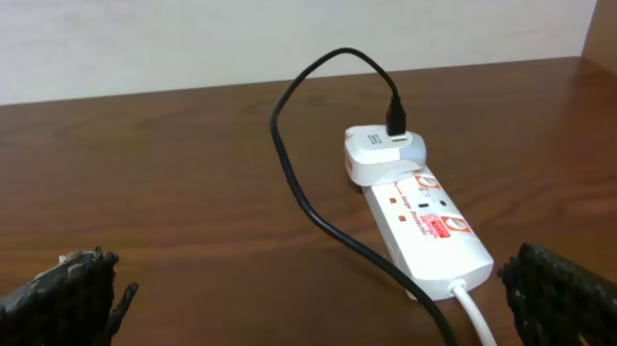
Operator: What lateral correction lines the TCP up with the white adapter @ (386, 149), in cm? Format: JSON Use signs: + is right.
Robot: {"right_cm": 7.0}
